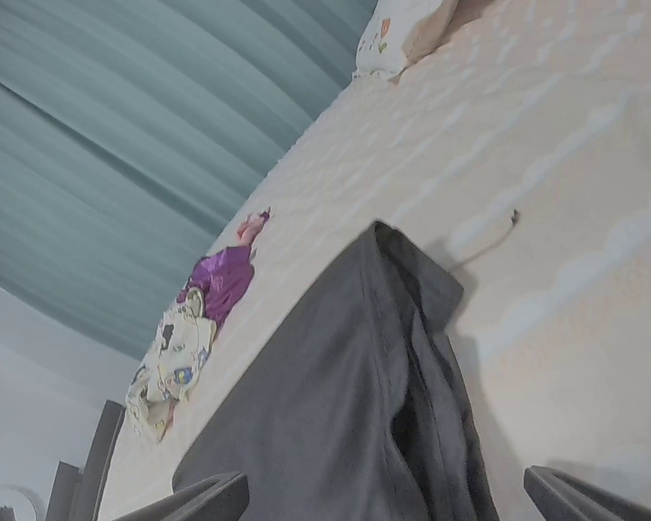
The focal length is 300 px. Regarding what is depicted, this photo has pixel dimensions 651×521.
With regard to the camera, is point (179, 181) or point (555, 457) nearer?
point (555, 457)

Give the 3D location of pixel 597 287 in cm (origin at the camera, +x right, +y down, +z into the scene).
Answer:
(10.8, 0.5, 9.2)

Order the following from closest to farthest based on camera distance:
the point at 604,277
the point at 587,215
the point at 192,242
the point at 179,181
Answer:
1. the point at 604,277
2. the point at 587,215
3. the point at 179,181
4. the point at 192,242

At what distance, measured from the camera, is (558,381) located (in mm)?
84

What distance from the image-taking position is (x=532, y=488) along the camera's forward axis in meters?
0.062

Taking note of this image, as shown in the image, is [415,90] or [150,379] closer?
[415,90]

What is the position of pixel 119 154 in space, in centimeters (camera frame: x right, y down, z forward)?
(-117.9, -64.0, 159.7)

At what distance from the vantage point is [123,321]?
231.5 cm

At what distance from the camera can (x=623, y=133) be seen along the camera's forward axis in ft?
0.385

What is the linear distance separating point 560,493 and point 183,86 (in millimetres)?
1856

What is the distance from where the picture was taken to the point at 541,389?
87 mm

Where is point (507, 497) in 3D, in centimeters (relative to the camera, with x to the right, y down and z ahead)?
(6.2, 8.1, 7.1)

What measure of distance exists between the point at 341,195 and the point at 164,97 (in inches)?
61.92

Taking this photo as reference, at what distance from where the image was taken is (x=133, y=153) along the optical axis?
1.603m

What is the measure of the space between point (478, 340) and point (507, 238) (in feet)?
0.202

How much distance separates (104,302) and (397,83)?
2.595 m

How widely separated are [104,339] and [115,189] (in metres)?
1.508

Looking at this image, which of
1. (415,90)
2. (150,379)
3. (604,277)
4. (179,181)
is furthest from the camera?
(179,181)

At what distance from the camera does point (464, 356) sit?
4.93 inches

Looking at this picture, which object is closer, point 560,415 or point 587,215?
point 560,415

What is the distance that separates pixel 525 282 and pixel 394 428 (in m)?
0.091

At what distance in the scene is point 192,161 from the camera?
1.657 meters

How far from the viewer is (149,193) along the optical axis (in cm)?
174.2
